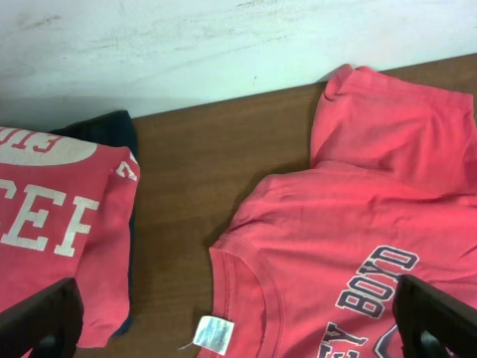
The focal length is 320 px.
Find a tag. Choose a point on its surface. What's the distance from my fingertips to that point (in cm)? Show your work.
Where the fingertips would meet: at (237, 294), depth ≈ 9.5 cm
Tag: at (212, 333), depth ≈ 34.0 cm
Ahead = object depth - fingertip depth = 34.0 - 9.5 = 24.5 cm
Right of the fingertips ≈ -2.9 cm
Down from the fingertips ≈ 12.9 cm
Straight-line distance = sqrt(ahead^2 + right^2 + down^2) = sqrt(24.5^2 + (-2.9)^2 + 12.9^2) = 27.8 cm
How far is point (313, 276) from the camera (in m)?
0.352
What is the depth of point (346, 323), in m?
0.335
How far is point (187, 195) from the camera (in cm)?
39.8
